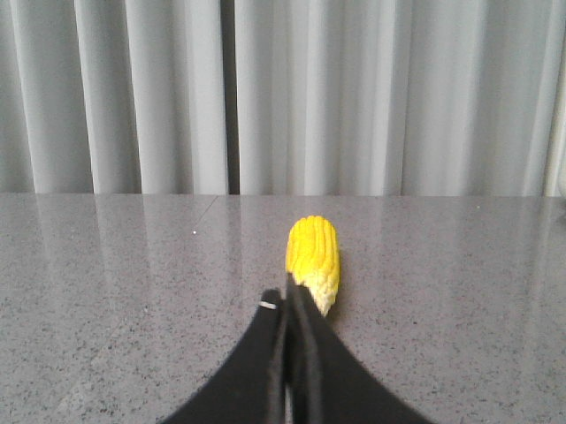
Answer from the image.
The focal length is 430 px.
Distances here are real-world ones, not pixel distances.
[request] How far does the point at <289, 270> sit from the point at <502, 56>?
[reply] around 21.8 inches
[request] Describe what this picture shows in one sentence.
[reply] A yellow object that looks like a toy ear of corn lies on a speckled counter in front of a pale pleated curtain, with a dark blurry shape in the foreground.
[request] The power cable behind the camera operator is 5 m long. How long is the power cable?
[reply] The power cable is 5 m long.
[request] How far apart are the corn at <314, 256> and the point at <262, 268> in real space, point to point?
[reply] around 3.8 inches
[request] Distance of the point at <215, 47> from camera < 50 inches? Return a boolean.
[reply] true
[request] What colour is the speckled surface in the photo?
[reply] The speckled surface is grey.
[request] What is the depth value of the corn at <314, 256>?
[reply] around 14.5 inches
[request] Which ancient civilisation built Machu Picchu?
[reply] The Inca
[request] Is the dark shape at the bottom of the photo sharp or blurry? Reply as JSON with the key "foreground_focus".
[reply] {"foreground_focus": "blurry"}
